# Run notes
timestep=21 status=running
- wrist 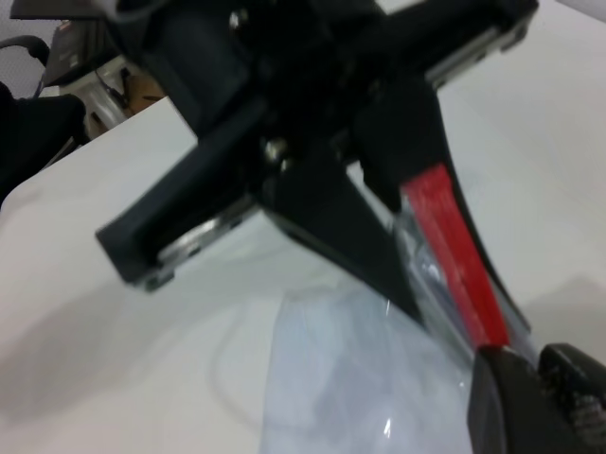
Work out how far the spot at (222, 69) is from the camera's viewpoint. 0.158 m.
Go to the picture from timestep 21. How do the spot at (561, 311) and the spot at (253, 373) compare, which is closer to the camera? The spot at (561, 311).
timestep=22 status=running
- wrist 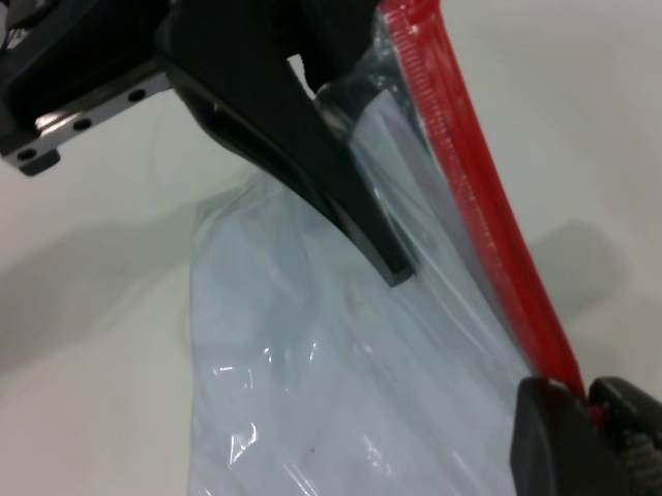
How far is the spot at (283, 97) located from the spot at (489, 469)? 0.163 m.
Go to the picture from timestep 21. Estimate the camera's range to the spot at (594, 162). 0.339 m.
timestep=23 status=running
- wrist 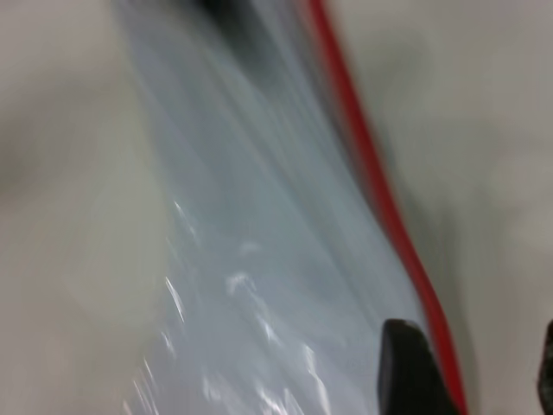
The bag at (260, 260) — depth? 0.325 m.
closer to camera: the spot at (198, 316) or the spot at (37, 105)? The spot at (198, 316).
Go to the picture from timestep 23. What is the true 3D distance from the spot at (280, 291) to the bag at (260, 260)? 0.024 m.
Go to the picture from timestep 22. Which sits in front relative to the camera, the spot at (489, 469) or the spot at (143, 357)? The spot at (489, 469).
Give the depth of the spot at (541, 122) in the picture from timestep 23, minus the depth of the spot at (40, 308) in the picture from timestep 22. -0.135 m.
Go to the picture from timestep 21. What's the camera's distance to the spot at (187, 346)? 0.385 m.
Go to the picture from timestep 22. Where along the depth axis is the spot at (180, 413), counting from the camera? 0.323 m.
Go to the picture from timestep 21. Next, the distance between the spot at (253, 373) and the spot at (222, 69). 0.230 m.
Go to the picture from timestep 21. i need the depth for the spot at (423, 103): 0.161 m.
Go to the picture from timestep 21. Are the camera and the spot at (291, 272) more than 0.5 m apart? No.
